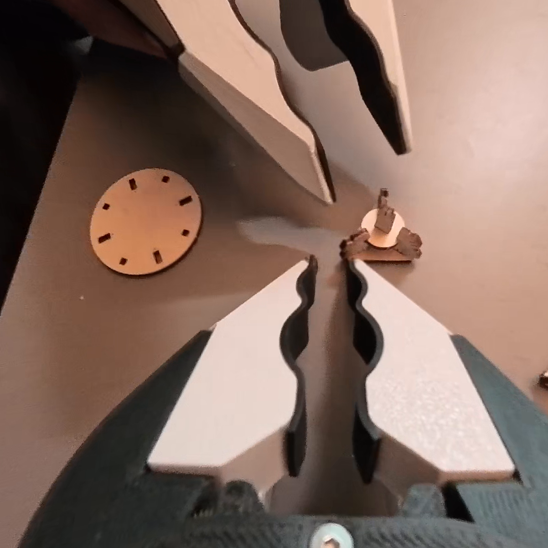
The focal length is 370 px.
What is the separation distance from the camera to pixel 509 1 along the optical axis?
17.3 centimetres

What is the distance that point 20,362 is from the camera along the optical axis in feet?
0.587

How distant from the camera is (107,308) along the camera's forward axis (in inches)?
6.95

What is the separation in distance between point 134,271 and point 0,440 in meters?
0.087

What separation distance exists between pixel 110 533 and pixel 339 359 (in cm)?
10.0

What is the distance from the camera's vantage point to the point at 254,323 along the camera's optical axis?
0.325 feet

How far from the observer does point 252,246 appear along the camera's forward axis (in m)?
0.168

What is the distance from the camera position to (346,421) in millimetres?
135

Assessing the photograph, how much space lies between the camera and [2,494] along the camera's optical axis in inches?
6.38

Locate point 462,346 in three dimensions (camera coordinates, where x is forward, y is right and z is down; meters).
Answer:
(0.083, 0.047, 0.018)

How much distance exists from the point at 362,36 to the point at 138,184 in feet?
0.391

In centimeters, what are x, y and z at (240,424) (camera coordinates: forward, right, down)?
(7.1, -0.6, 3.0)

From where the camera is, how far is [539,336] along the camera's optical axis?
0.410 ft

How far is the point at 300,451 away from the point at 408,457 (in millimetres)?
23

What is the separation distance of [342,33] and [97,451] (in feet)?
0.457

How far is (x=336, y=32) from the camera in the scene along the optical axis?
13.0cm

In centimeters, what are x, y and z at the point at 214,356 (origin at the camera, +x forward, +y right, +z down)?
(8.9, -1.3, 2.0)
